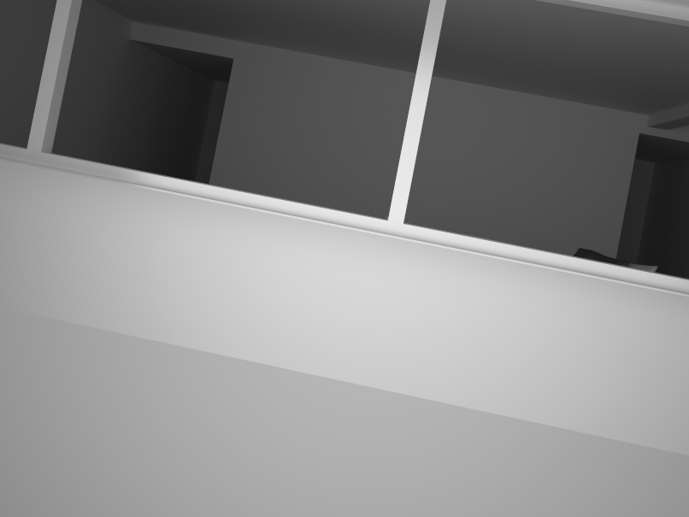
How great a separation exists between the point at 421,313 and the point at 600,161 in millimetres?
5880

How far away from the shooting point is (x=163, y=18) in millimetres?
8816

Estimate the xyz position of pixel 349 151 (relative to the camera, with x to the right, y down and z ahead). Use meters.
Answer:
(0.06, -1.35, 9.48)

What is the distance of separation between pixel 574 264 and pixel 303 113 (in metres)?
6.26

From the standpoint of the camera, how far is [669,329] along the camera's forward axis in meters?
4.06

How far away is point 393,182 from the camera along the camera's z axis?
9463 mm

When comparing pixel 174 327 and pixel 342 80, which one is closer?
pixel 174 327

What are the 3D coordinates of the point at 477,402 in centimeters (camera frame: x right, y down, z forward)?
(72, 77, 420)

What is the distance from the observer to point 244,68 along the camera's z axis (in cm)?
952

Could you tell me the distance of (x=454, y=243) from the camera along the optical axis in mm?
3816

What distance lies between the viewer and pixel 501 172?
367 inches

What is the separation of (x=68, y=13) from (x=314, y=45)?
5033mm

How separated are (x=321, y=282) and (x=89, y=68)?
586cm

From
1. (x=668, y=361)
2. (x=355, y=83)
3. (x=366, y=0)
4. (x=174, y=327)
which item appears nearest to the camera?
(x=668, y=361)

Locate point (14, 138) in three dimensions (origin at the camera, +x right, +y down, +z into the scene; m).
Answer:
(-3.31, -1.20, 7.60)

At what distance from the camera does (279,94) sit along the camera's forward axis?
9503 millimetres

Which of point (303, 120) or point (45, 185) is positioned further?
point (303, 120)

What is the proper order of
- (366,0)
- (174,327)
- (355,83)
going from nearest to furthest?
(174,327) < (366,0) < (355,83)

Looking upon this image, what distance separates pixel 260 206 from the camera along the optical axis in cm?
390

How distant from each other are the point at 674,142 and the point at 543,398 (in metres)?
6.42

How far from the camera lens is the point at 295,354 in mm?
4284

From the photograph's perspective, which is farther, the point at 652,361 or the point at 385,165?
the point at 385,165

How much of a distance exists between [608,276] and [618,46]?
9.00 feet
